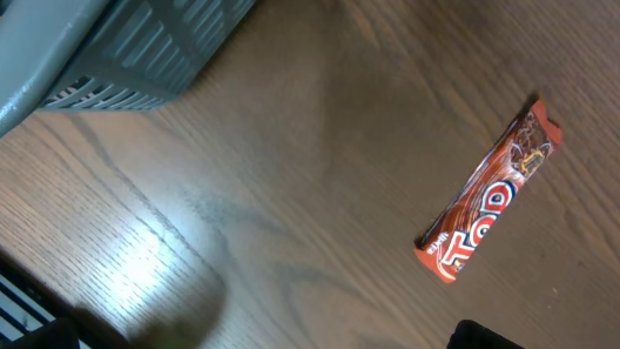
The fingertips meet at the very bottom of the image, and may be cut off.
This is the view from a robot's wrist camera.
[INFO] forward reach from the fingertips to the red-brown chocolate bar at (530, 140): 27.1 centimetres
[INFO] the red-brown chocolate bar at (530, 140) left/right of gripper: Right
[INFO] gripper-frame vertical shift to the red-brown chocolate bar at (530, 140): 2.7 centimetres down
